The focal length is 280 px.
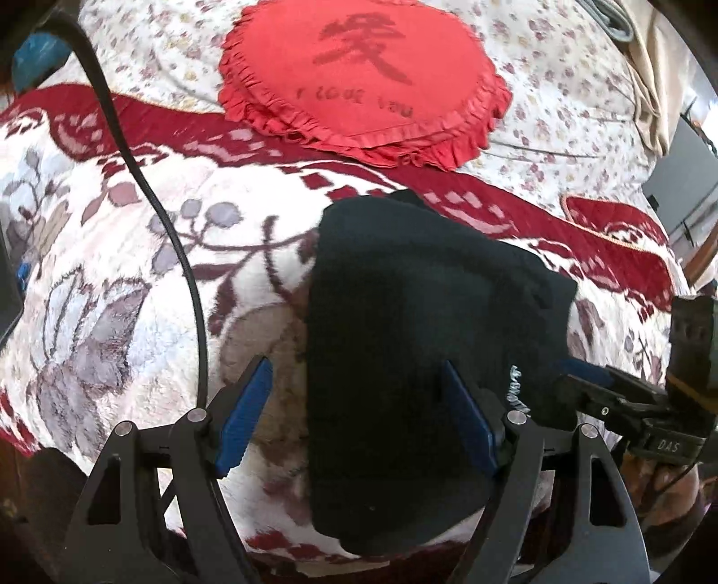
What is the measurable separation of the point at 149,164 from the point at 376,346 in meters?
0.281

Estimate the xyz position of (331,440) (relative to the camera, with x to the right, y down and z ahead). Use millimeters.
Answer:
(-11, 67, 114)

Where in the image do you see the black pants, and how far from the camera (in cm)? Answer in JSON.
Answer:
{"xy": [426, 337], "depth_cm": 13.0}

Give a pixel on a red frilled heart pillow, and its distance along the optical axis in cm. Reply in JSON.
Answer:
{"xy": [359, 77], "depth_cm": 23.8}

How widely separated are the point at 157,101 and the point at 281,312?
41.7cm

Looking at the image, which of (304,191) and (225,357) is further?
(304,191)

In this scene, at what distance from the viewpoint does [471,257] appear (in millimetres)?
154

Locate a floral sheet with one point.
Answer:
(561, 90)

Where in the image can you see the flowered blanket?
[112, 315]

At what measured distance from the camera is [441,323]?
0.135 meters

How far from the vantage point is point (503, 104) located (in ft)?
1.037

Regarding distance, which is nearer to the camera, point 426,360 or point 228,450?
point 228,450

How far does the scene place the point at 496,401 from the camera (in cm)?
8.1

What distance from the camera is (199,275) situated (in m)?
0.159

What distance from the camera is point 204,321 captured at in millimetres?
148

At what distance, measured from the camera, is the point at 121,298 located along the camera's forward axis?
13.6cm

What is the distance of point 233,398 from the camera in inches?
3.29

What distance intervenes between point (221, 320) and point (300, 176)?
143 mm

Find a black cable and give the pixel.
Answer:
(180, 252)

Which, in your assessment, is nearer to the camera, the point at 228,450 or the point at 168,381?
the point at 228,450

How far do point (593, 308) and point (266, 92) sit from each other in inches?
18.66

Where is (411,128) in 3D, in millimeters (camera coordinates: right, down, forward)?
(65, -193, 275)
